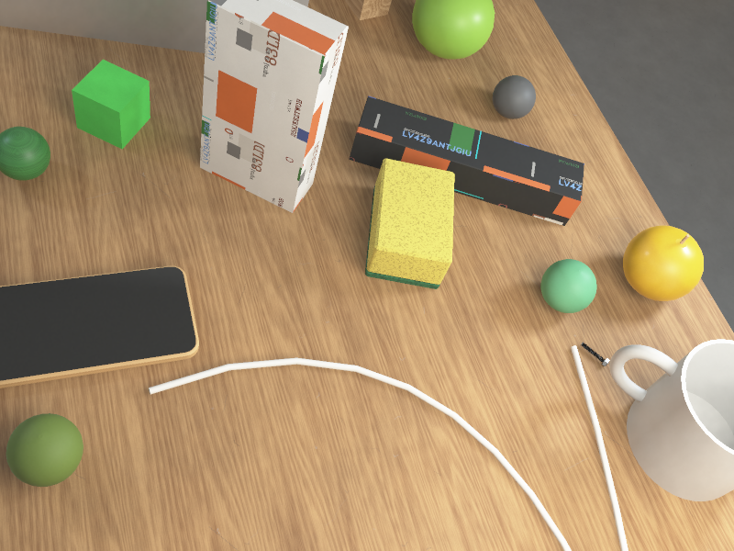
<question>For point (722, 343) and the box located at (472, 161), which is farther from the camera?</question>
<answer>box located at (472, 161)</answer>
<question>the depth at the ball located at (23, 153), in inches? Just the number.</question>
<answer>22.4</answer>
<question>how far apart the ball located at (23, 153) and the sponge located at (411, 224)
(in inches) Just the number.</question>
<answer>11.3</answer>
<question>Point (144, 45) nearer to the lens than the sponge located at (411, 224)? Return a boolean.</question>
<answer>False</answer>
